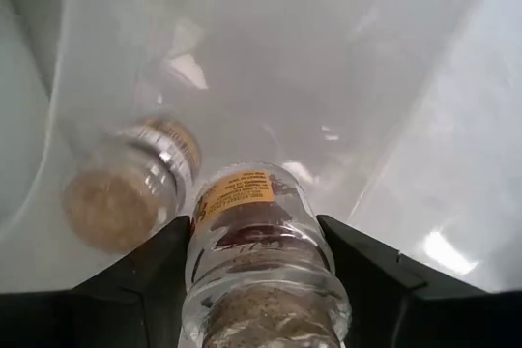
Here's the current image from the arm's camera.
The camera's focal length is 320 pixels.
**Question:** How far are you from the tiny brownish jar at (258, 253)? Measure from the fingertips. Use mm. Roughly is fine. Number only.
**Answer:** 36

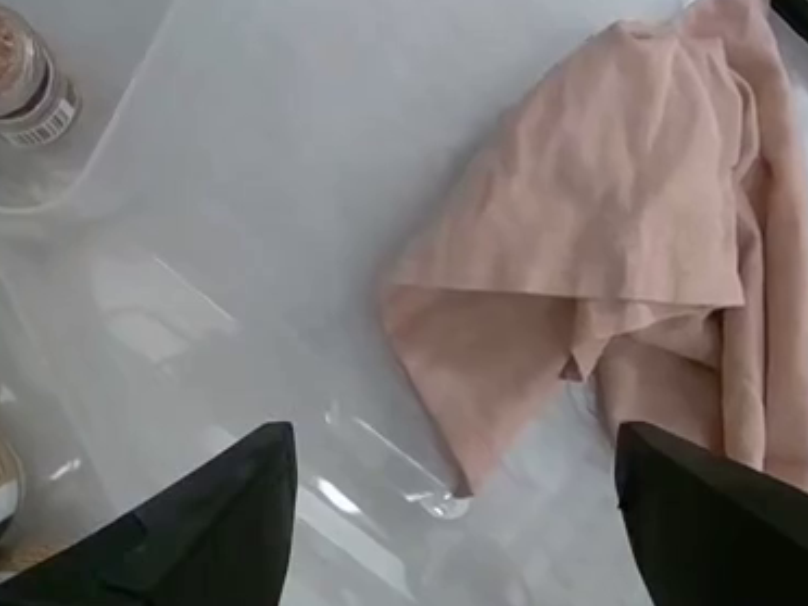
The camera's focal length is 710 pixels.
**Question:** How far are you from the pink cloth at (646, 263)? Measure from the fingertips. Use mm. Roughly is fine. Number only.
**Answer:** 189

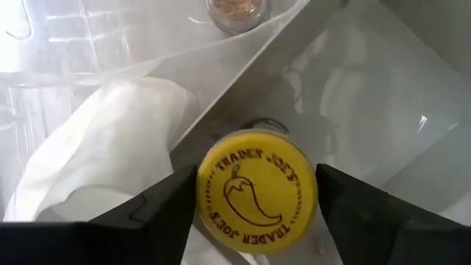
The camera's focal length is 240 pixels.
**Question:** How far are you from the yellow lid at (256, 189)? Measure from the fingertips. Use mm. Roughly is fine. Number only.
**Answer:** 23

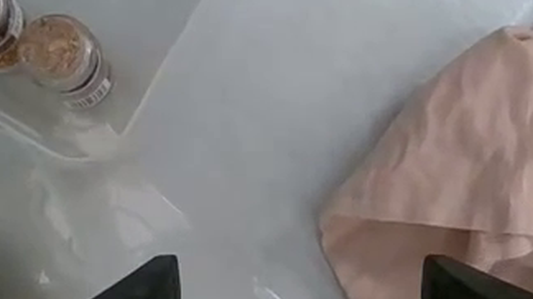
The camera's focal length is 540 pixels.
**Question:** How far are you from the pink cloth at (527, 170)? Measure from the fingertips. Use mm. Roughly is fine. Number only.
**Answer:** 211

